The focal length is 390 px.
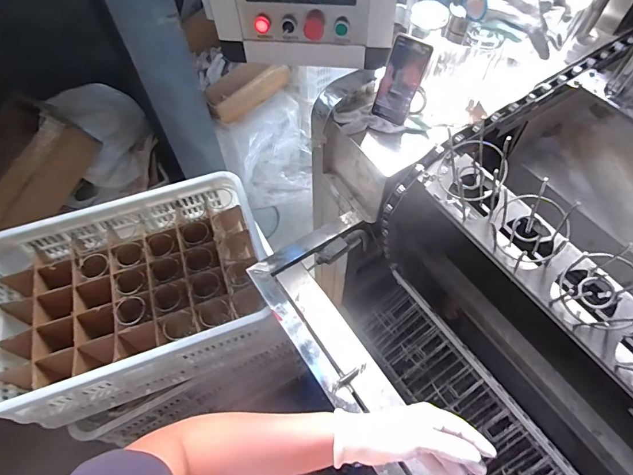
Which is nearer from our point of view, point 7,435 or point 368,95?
point 368,95

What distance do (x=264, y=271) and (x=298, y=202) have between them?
1.356 metres

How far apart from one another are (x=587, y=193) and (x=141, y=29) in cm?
124.1

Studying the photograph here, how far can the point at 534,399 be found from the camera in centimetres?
147.4

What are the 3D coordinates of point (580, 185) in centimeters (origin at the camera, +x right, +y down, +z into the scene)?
(60.2, -11.8, 88.3)

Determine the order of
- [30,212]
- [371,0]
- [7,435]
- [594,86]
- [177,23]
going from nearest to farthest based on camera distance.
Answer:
[371,0] → [594,86] → [177,23] → [30,212] → [7,435]

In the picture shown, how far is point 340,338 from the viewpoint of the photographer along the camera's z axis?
764 mm

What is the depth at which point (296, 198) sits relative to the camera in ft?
7.127

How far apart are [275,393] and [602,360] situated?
0.898m

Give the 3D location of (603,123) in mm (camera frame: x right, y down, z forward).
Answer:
(745, -295, 1005)

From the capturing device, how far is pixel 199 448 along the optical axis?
408 millimetres

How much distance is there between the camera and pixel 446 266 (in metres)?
1.257

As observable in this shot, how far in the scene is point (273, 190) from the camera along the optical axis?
2.161 metres

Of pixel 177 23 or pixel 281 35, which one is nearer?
pixel 281 35

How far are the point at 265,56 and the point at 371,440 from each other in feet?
2.527

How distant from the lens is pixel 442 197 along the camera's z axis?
0.701 m

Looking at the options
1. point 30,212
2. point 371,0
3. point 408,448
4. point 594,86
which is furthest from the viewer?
point 30,212

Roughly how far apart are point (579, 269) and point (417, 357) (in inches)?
19.41

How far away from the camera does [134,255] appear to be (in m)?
0.982

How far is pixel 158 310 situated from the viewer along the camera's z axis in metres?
0.867

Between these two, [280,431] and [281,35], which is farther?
[281,35]

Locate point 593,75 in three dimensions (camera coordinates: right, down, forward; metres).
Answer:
(0.594, -0.349, 0.833)

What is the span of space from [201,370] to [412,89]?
0.832 m
